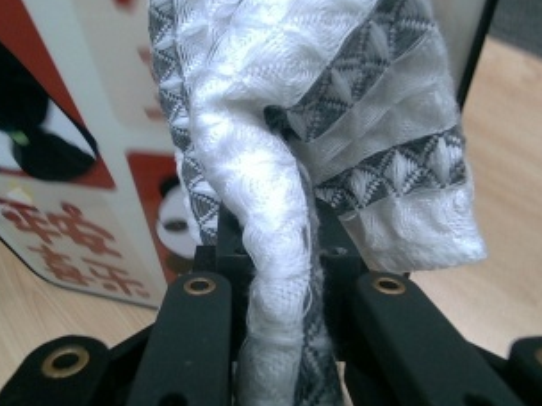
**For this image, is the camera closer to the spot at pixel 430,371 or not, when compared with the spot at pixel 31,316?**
yes

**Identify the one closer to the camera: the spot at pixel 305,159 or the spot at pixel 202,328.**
The spot at pixel 202,328 is nearer.

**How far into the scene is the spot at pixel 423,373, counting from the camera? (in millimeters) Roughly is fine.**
Approximately 54 mm.

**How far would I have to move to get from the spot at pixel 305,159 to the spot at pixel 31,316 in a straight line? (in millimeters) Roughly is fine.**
358 mm or so.

